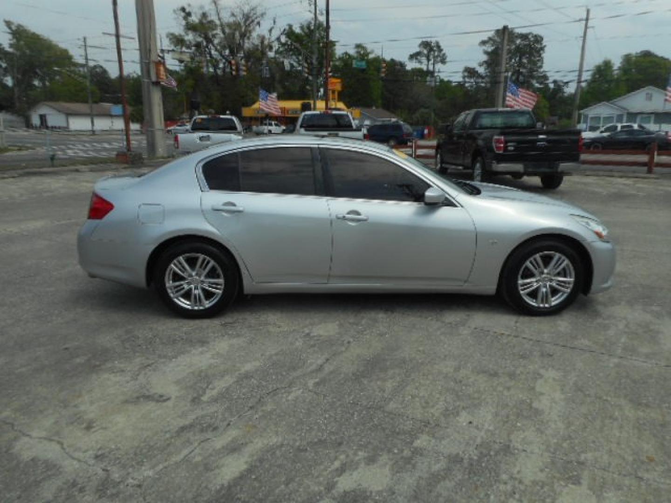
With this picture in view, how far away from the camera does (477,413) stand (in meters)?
3.23

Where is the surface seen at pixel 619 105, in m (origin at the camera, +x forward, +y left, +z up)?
(71.06, -35.38, 18.20)

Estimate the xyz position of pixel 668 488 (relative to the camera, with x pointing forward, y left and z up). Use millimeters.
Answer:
(2590, -1512, -1076)

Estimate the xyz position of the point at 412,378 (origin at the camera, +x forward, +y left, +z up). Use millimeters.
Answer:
(3639, -492, -813)

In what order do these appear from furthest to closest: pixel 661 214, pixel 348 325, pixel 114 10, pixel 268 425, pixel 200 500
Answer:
1. pixel 114 10
2. pixel 661 214
3. pixel 348 325
4. pixel 268 425
5. pixel 200 500

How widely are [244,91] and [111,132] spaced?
23068mm

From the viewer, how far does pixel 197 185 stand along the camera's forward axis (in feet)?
15.3

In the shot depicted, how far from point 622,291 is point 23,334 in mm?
5293

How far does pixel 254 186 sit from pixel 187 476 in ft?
8.40

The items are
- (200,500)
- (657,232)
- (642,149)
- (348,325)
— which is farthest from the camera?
(642,149)

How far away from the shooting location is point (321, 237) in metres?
4.56

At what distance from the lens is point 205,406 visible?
3307 millimetres

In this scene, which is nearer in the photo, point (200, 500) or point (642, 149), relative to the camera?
point (200, 500)

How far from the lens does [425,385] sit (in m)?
3.55

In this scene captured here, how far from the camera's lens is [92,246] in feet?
15.5

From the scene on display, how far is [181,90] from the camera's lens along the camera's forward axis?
2859 inches

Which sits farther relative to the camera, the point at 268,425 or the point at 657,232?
the point at 657,232

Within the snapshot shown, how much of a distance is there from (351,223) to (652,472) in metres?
2.63

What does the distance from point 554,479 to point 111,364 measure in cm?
281

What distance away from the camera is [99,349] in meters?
4.10

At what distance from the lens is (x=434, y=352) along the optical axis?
13.2ft

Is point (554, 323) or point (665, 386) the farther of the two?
point (554, 323)

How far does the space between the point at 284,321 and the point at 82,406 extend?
5.75 feet
